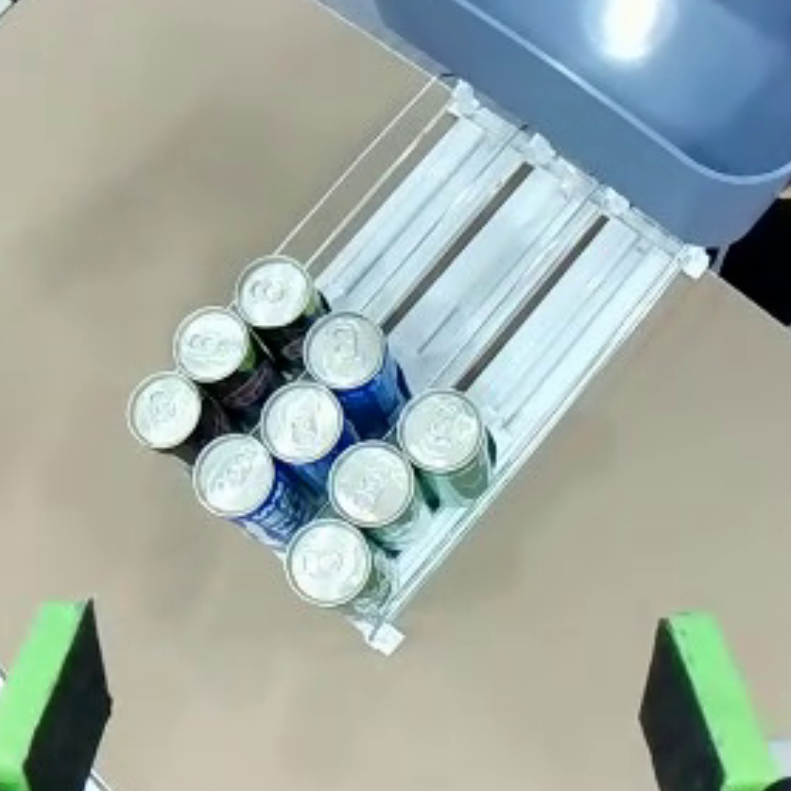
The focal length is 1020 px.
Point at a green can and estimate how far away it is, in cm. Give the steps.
Pixel: (446, 438)
Edge pixels: (415, 469), (483, 423)
Size in the image = √((483 − 415)² + (469 − 423)²) = 82 px
Physical size ≈ 4.9 cm
Distance = focal length × physical size ÷ size in the image = 1020 × 4.9 ÷ 82 = 61.0 cm
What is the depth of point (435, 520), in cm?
71.4
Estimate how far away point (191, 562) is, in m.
0.750
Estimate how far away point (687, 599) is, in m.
0.678
